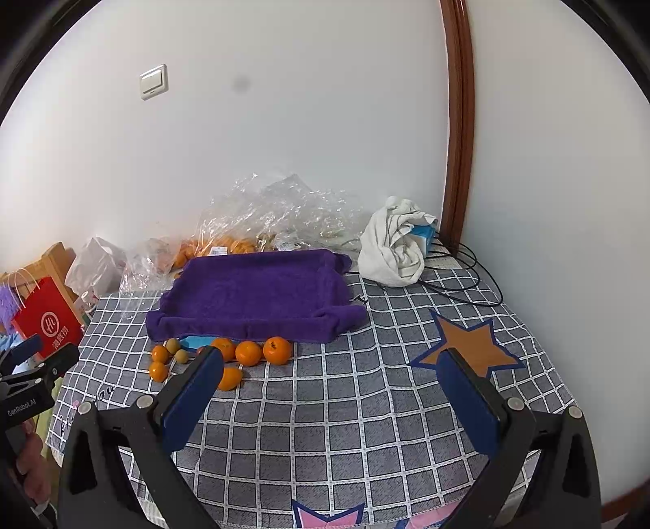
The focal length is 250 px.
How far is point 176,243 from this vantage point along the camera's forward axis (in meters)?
0.584

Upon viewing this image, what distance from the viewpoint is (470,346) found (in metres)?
0.349

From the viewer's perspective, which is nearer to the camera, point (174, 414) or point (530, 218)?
point (174, 414)

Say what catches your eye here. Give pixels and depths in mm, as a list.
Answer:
- tray (252, 289): 496 mm
- white crumpled cloth (394, 248): 496 mm

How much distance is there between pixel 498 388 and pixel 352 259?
1.318 feet

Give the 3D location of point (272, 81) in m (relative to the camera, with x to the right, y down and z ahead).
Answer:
(-0.139, -0.473, 0.456)

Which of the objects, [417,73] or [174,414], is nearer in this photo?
[174,414]

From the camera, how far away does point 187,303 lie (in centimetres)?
46.1

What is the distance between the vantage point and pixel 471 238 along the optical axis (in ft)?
2.007

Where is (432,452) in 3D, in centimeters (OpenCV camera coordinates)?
(12.2, 20.9, 22.6)

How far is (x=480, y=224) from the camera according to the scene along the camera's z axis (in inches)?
22.06

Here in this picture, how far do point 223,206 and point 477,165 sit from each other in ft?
2.200

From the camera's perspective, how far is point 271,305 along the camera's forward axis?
1.497 ft

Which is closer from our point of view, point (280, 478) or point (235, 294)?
point (280, 478)

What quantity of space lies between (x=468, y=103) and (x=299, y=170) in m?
0.489

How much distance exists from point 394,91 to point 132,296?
832 millimetres

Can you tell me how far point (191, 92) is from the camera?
1.423 ft

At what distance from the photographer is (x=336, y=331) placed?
1.269ft
